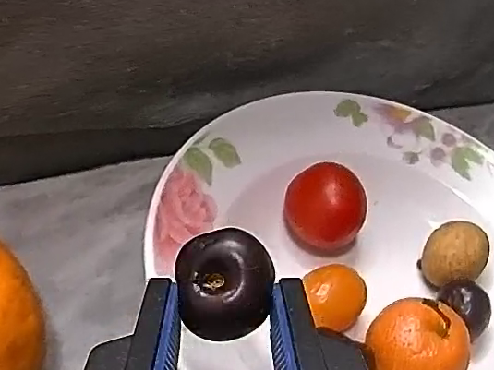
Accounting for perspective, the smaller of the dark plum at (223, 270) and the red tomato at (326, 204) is the dark plum.
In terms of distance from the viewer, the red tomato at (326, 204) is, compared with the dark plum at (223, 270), farther.
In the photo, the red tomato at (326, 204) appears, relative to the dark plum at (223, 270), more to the right.
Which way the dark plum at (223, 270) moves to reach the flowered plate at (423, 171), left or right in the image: right.
